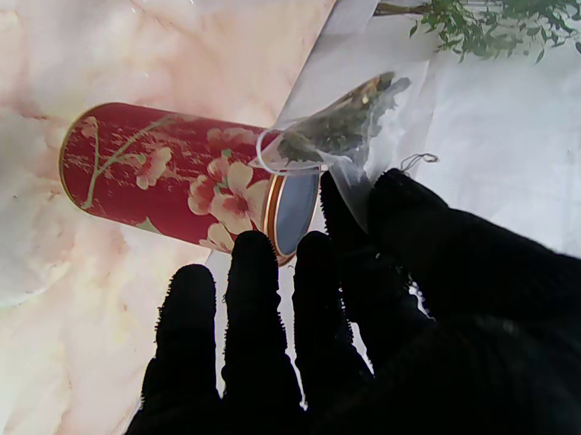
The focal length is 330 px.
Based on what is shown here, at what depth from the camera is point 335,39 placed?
676 millimetres

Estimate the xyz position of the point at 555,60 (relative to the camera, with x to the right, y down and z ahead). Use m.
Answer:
(0.422, -0.252, 0.482)

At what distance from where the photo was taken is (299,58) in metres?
0.64

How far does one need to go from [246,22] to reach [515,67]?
1.400 ft

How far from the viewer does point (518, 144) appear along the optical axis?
435 millimetres

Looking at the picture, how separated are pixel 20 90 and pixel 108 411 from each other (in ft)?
1.07

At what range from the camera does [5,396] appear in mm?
271

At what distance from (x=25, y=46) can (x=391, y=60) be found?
0.55 metres

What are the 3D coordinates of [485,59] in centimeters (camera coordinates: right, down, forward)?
(33.1, -26.9, 52.7)

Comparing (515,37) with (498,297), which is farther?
(515,37)

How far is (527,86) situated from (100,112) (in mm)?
568

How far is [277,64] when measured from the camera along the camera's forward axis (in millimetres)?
560

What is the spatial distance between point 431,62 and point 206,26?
39.4cm

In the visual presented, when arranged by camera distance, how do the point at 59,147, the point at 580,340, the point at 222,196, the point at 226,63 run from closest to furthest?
the point at 580,340, the point at 222,196, the point at 59,147, the point at 226,63

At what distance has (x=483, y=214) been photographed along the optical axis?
1.311 ft

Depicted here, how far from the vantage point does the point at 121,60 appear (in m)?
0.29

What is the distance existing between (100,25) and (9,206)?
15.1 cm

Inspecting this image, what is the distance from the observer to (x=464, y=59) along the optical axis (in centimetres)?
54.1

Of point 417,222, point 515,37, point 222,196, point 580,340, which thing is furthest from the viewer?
point 515,37

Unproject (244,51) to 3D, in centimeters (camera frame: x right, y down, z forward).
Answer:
(-6.2, -23.1, 46.2)

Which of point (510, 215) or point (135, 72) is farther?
point (510, 215)

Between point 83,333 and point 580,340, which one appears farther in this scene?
point 83,333

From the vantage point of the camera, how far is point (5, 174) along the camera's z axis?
23.7 centimetres
